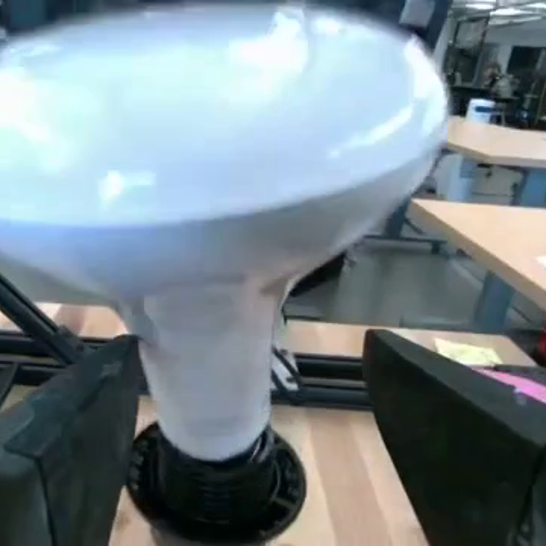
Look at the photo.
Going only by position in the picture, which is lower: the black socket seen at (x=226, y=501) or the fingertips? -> the black socket seen at (x=226, y=501)
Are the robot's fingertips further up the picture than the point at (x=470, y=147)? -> no
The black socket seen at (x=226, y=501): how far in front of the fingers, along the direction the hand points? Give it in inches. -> 0.8
